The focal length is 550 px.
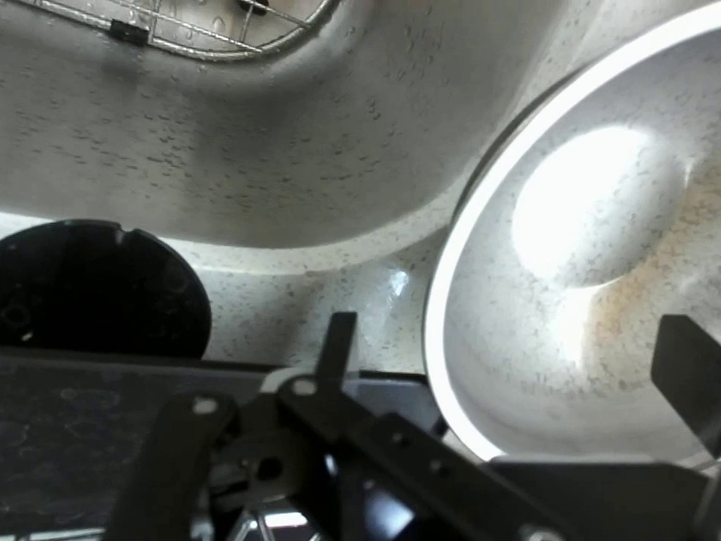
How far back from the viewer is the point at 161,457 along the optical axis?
0.314 feet

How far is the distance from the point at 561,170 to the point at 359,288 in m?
0.10

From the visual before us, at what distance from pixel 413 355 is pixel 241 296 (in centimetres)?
9.4

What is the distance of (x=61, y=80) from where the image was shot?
0.978 feet

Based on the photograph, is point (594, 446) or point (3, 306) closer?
point (3, 306)

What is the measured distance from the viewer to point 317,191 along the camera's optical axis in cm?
28.6

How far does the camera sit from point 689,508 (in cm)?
8.1

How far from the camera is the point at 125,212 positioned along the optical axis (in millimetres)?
226

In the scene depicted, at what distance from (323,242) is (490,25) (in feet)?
0.43

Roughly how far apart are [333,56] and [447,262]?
10.22 inches

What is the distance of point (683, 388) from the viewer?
13.9cm

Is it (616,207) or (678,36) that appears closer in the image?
(678,36)

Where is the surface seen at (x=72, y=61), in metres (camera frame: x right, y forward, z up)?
(-0.159, 0.321, 0.116)

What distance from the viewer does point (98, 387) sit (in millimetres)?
153

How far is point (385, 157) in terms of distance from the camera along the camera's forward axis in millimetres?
292

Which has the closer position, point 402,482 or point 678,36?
point 402,482

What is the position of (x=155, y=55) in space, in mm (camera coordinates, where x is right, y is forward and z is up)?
(-129, 362, 136)
